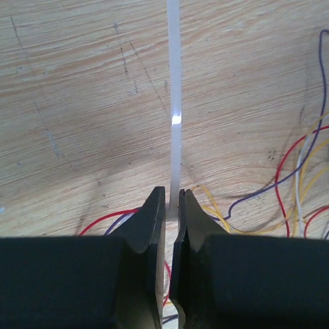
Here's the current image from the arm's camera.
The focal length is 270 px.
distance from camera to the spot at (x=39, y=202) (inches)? 6.9 inches
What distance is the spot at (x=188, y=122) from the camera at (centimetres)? 19.5 centimetres
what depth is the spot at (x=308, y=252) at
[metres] 0.032 metres
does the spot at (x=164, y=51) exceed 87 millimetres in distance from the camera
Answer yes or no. yes
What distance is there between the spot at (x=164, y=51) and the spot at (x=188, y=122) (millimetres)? 51 millimetres
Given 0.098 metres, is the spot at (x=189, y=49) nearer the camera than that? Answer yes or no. no
